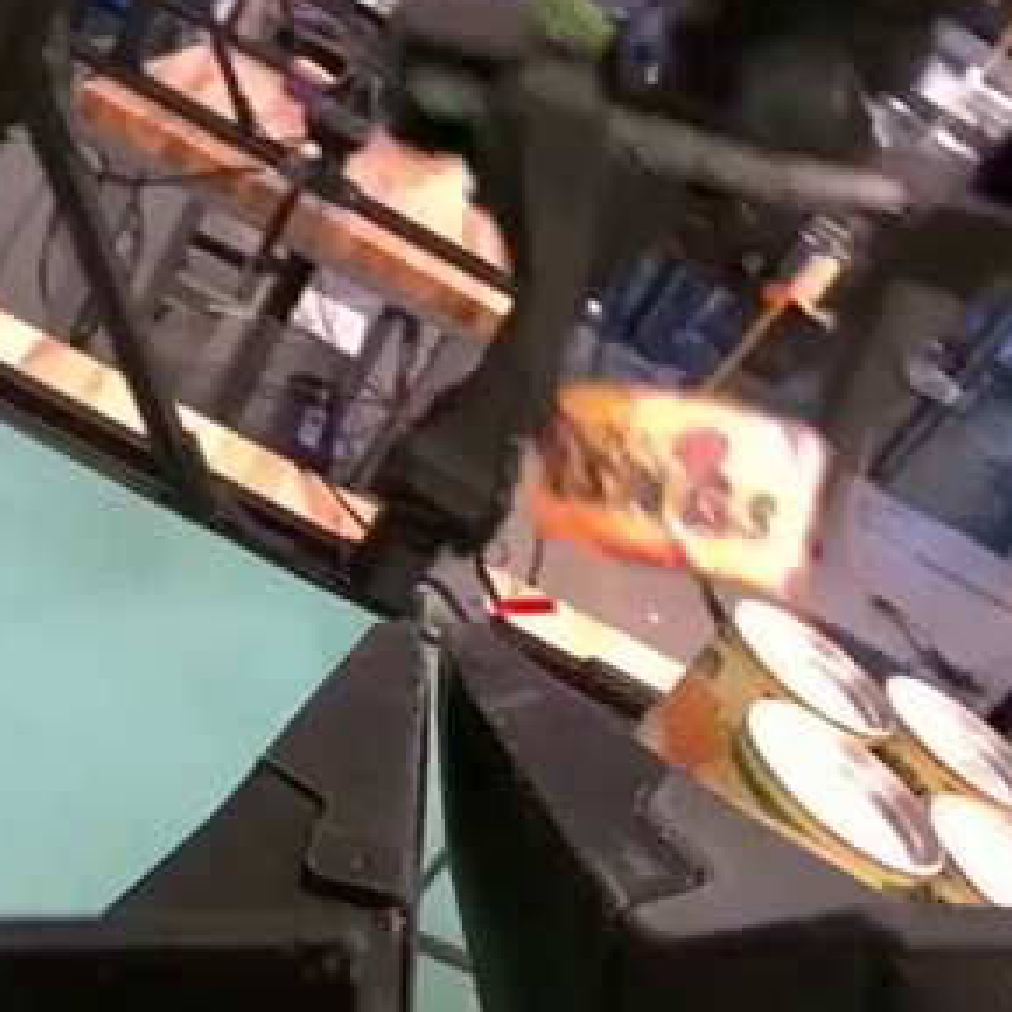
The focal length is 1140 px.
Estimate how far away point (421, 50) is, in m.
0.271
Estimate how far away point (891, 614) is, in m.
4.043
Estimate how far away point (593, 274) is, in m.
0.268
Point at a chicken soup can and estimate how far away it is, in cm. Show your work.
Position in the image: (796, 775)
Edge pixels: (736, 733), (940, 869)
Apparent span = sqrt((940 - 736)^2 + (869 - 733)^2) = 245 px
True span ≈ 6.9 cm
Distance = focal length * true span / apparent span = 1140 * 6.9 / 245 = 32.1 cm
